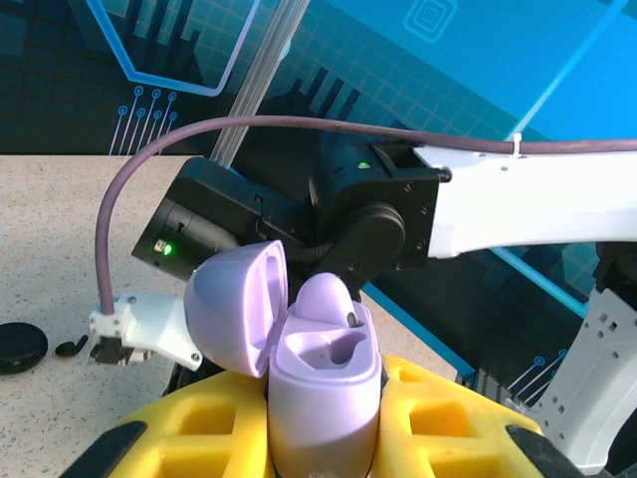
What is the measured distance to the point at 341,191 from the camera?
0.652 ft

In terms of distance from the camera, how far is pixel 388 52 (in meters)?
0.732

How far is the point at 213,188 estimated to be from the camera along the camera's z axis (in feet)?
0.681

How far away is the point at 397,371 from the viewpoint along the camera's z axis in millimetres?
80

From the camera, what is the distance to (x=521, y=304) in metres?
0.703

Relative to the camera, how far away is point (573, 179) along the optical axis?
220mm

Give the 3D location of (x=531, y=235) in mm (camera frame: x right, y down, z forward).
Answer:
(129, -2, 233)

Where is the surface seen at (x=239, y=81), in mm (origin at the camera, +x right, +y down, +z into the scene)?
(-171, -340, 834)

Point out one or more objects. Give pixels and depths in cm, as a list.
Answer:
- case lid (234, 309): 6.7 cm
- black disc (20, 347): 33.1 cm
- lavender charging case (323, 398): 6.2 cm

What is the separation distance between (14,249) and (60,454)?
0.804ft

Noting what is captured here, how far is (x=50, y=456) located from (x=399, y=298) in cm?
63.7

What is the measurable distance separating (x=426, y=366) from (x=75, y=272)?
54.7 centimetres

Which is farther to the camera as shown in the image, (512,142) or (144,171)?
(144,171)

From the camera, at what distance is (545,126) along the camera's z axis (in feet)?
2.099

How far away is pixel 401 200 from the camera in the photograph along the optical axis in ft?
0.672

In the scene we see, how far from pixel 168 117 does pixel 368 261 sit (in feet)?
2.200

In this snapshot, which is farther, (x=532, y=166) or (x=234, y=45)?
(x=234, y=45)

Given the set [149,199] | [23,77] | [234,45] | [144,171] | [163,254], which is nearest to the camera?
[163,254]
